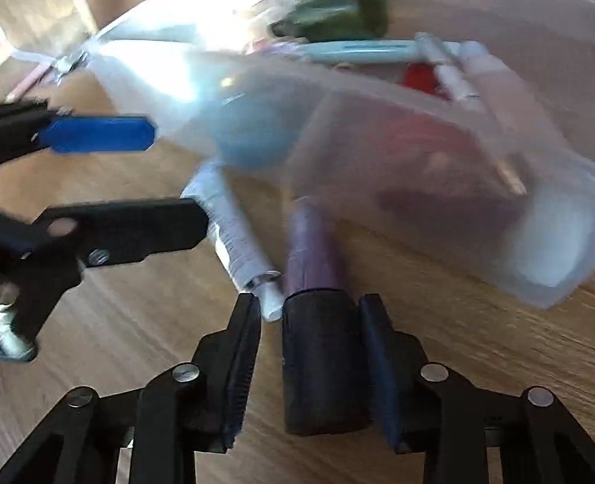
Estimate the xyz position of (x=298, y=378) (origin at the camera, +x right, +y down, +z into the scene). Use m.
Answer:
(0.000, 0.041, 0.104)

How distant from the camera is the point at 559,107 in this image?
0.167 m

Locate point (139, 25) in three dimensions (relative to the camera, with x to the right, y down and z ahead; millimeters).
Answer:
(-96, -127, 171)

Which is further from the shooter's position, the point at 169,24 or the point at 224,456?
the point at 169,24

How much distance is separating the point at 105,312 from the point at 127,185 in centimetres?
8.0

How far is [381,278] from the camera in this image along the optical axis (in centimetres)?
13.7

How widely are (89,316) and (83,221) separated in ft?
0.285

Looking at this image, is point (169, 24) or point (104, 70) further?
point (169, 24)

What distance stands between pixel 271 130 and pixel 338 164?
0.028 m

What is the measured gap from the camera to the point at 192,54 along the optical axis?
0.370 ft

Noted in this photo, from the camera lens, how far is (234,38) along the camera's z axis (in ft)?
0.773

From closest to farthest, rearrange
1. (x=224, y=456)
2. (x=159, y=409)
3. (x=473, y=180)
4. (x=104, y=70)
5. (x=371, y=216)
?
(x=159, y=409), (x=473, y=180), (x=224, y=456), (x=371, y=216), (x=104, y=70)

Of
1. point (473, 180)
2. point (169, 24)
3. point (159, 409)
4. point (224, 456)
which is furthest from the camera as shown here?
point (169, 24)

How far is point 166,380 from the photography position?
7.5 centimetres

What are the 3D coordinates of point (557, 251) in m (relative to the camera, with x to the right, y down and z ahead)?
(0.078, 0.004, 0.088)

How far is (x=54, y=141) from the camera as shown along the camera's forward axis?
13.3 centimetres

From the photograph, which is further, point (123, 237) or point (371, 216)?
point (371, 216)

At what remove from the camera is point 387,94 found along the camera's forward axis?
3.25 inches

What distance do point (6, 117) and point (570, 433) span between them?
22.6 centimetres

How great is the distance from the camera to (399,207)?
12.2 centimetres

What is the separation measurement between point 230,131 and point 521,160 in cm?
11.6

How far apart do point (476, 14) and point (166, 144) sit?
20.9cm

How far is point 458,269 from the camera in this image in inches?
5.14
